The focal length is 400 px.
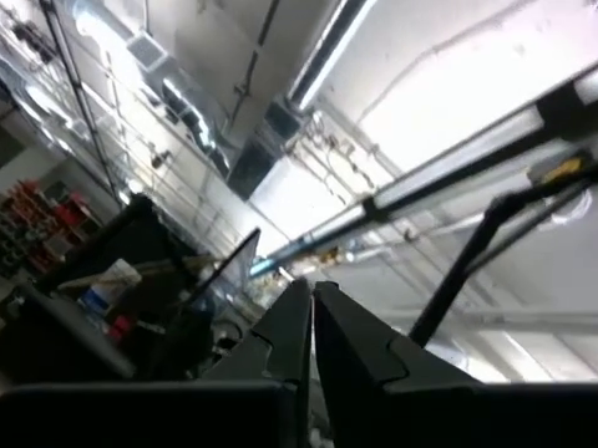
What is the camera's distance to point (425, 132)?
2371mm

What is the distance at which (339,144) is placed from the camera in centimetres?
288.4

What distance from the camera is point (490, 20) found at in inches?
71.32

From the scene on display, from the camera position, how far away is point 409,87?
2.262 m

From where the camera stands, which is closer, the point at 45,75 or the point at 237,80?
the point at 237,80

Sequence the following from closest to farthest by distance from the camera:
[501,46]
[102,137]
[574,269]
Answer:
1. [501,46]
2. [574,269]
3. [102,137]

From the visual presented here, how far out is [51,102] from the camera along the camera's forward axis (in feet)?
14.523

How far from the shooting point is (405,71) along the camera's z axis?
220.8 centimetres

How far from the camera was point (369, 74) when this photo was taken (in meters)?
2.365

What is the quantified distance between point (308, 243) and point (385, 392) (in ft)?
11.443

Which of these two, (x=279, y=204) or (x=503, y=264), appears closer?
(x=503, y=264)

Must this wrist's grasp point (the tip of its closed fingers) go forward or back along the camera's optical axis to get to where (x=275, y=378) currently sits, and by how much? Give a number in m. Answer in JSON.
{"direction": "back", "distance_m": 0.051}

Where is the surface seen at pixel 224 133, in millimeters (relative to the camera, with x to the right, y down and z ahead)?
(-674, -815, 3621)

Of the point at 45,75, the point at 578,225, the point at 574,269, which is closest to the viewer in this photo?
the point at 578,225

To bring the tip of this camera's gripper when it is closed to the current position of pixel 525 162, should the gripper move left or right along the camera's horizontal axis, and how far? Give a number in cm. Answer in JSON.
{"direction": "right", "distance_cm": 91.6}

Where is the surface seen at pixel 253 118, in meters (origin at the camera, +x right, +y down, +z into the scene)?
(-0.367, -0.839, 3.213)

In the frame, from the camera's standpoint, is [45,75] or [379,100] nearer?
[379,100]

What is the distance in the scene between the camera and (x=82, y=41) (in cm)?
371.8

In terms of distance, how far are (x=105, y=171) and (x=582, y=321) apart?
4771mm

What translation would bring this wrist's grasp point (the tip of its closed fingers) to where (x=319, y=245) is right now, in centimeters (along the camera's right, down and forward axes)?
(16.3, 16.4, 330.4)

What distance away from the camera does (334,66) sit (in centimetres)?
248.1

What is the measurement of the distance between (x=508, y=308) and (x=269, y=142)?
221.9cm

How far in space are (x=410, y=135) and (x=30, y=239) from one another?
12.610 ft

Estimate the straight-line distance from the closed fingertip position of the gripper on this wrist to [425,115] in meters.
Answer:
2.384

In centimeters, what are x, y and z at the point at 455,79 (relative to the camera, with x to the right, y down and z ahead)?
(78.0, -72.7, 206.8)

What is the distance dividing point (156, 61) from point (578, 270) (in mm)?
3404

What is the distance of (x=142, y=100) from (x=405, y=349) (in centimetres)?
414.3
